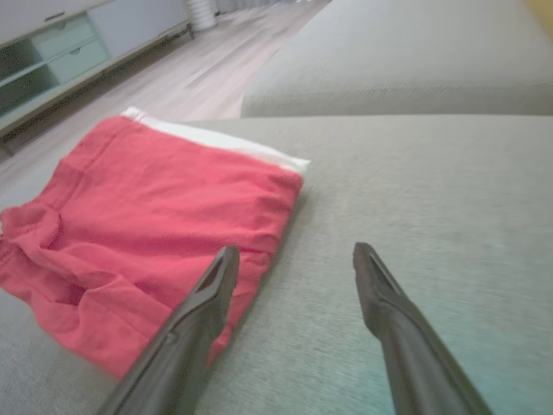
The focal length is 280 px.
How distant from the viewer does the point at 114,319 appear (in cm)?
12.9

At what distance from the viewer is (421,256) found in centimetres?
16.0

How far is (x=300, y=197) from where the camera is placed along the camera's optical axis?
22.6 cm

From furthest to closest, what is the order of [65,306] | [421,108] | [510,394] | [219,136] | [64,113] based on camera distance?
[64,113], [421,108], [219,136], [65,306], [510,394]

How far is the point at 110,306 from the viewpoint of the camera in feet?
0.43

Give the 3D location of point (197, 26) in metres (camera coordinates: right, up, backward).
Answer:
(-0.800, 1.848, -3.059)

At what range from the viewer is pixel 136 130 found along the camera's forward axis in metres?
0.22

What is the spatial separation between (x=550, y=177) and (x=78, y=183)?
1.052 ft

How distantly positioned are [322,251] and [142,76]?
2.58 m

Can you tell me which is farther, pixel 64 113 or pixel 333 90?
pixel 64 113

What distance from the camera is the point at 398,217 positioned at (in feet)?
0.61

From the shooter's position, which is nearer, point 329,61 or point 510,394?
point 510,394

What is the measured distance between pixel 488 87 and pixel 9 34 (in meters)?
2.69

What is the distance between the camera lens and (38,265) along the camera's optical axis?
0.16m

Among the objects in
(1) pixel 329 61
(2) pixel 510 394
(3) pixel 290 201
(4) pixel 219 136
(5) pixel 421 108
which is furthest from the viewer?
(1) pixel 329 61

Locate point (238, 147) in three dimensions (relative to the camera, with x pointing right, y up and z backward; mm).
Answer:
(-28, 44, -216)

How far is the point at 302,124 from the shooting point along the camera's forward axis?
13.32 inches

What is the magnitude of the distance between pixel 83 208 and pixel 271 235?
12.0 cm

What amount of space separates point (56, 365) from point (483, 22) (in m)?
0.74

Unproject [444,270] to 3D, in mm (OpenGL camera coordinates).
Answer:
(94, -35, -150)

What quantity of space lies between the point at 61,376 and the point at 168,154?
159mm

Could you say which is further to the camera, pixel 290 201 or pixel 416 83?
pixel 416 83

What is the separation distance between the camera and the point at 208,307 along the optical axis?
78 mm
